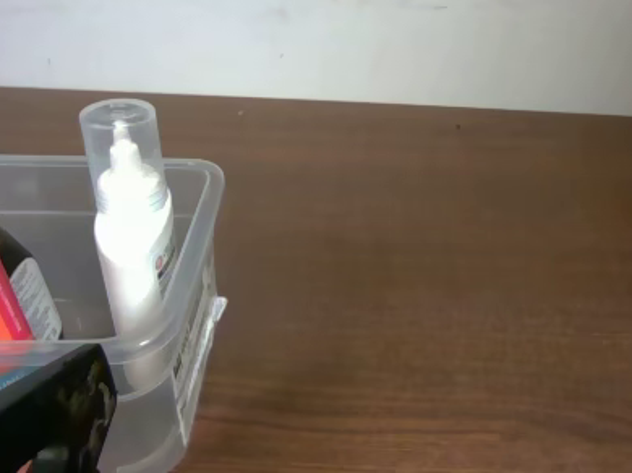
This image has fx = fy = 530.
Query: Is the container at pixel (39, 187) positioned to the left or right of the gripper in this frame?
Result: left
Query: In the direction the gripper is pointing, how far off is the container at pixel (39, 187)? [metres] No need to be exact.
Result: 0.18 metres
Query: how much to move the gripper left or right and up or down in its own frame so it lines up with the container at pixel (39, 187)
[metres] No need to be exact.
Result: 0.18 metres left / 0.05 metres down
